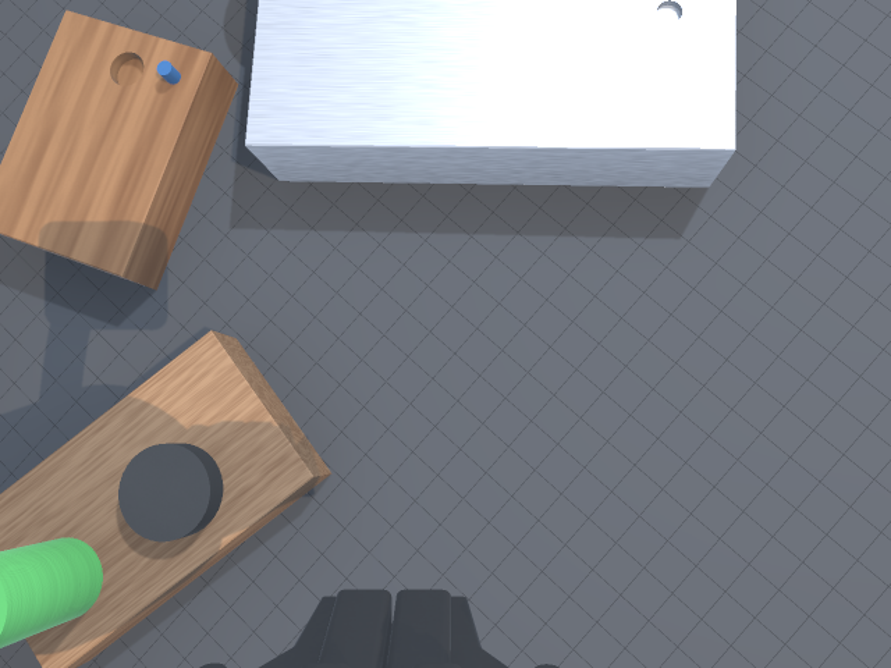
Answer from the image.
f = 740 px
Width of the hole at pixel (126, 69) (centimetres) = 1.5
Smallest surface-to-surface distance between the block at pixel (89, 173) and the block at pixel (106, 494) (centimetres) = 4.0
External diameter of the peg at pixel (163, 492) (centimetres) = 3.6
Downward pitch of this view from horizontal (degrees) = 80
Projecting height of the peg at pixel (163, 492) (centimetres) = 1.2
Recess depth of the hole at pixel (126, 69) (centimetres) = 0.6
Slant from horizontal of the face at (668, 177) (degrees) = 90
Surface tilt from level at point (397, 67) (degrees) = 0
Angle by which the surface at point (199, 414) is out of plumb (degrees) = 90
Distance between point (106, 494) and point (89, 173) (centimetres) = 13.1
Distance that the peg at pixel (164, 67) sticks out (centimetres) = 0.8
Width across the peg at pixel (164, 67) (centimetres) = 0.6
